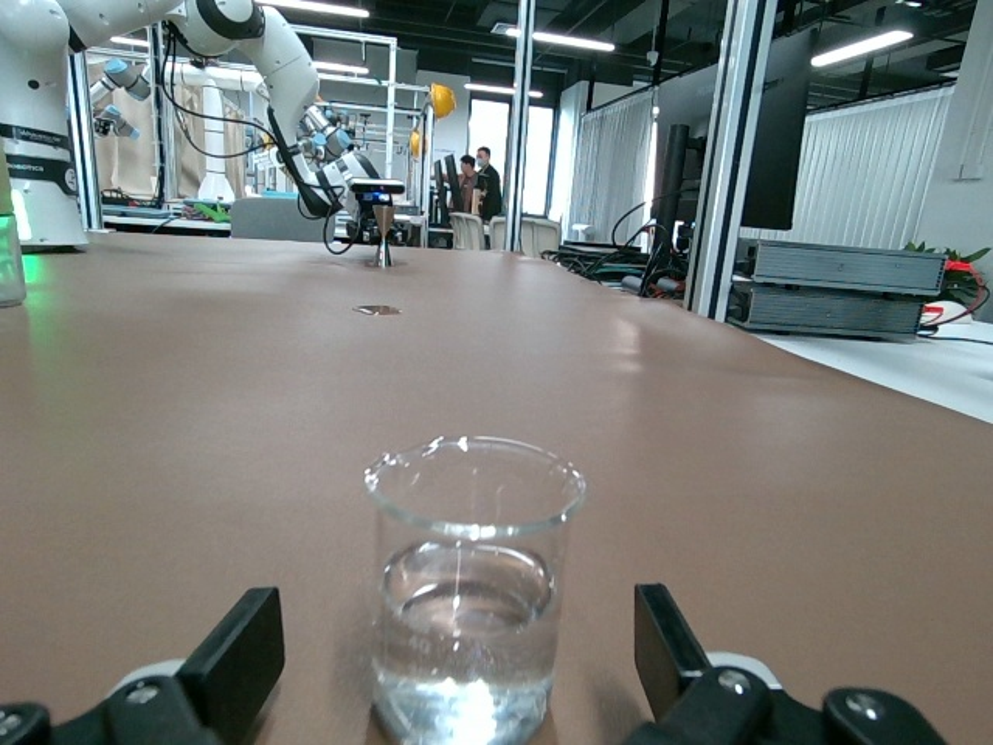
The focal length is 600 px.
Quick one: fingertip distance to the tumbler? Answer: roughly 1.5 inches
